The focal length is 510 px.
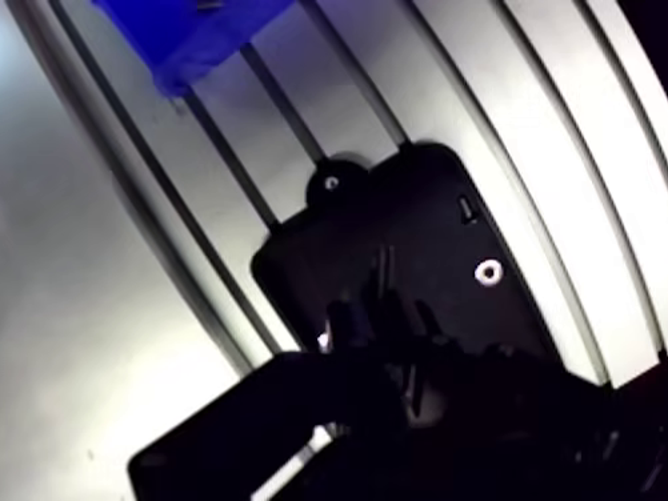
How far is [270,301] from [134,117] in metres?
0.160

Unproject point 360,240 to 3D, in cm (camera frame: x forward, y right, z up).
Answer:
(32.5, 1.7, 0.6)

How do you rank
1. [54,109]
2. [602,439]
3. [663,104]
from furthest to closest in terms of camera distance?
[54,109] → [663,104] → [602,439]

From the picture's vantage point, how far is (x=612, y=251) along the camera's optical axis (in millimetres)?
307

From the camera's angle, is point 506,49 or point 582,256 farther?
point 582,256

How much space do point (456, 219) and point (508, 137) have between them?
6.1 cm

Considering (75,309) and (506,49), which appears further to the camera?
(75,309)

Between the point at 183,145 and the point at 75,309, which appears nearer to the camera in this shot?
the point at 183,145

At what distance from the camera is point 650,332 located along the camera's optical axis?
1.050ft

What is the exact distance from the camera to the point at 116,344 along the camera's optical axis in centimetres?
37.0

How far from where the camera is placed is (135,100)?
326 mm

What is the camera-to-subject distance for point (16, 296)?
375mm

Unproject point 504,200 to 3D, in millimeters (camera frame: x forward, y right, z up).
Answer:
(310, 108, 31)

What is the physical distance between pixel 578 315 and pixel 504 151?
127 millimetres

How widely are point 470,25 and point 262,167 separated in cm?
16.1

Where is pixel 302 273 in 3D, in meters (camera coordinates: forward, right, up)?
(0.337, -0.021, -0.015)

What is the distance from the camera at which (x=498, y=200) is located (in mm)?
311

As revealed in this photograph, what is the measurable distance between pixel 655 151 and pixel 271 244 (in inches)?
10.54

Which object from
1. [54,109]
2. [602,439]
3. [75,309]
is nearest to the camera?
[602,439]

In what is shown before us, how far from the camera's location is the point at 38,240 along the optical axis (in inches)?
14.10

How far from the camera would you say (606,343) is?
0.324m

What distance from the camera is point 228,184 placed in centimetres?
33.4

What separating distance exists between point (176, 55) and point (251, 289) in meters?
0.170
